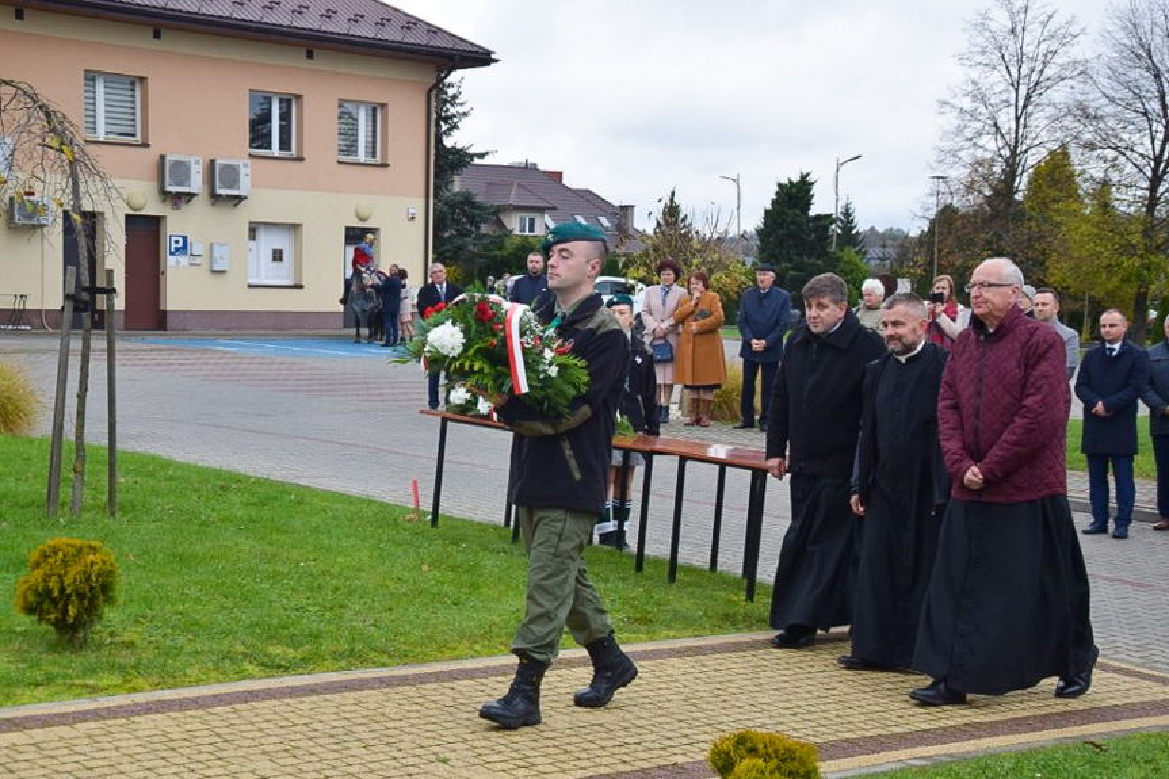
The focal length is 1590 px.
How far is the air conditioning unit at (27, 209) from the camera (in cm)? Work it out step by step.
Endpoints: (7, 211), (53, 211)
Real size ≈ 29.8 cm
Size in the image = 53 − 7 = 46 px
Depth = focal length × real size / size in the image = 1590 × 29.8 / 46 = 1030.0 cm
